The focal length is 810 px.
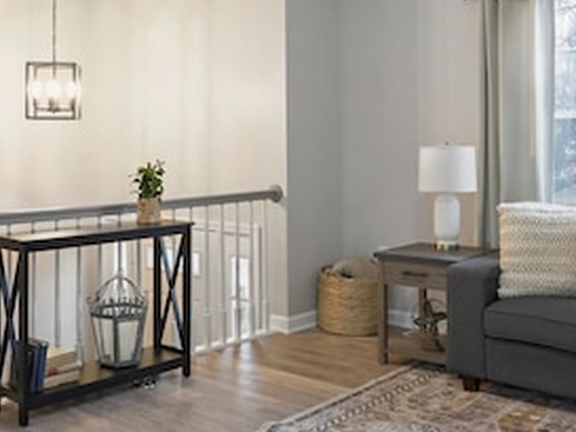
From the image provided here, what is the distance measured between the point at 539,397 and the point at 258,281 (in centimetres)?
200

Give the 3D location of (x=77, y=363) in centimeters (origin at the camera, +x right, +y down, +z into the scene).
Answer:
(-99, 69, 386)

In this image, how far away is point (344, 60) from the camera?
553 cm

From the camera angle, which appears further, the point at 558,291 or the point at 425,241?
the point at 425,241

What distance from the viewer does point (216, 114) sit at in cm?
552

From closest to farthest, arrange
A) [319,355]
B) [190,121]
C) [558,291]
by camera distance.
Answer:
1. [558,291]
2. [319,355]
3. [190,121]

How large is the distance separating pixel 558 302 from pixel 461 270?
1.62 ft

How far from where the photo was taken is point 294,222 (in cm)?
521

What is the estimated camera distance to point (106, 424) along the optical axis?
3.56 meters

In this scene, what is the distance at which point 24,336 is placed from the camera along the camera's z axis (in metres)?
3.49

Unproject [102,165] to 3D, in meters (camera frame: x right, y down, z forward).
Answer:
(-1.49, -0.41, 6.48)

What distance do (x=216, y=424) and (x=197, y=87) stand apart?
2.75 m

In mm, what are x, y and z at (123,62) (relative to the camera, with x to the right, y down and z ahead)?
(-1268, -1190, 6163)

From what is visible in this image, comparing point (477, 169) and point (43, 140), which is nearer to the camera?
point (477, 169)

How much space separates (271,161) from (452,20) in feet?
4.74

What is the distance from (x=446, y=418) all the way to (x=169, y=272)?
1587mm

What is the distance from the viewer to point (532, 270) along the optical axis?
12.9 ft

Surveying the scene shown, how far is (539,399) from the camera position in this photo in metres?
3.89

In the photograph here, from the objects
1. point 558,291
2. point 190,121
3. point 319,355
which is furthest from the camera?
point 190,121

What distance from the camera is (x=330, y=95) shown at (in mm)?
5459

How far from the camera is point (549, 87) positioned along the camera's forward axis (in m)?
4.68

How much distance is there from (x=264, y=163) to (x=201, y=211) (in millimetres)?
617

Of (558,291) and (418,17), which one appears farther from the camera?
(418,17)
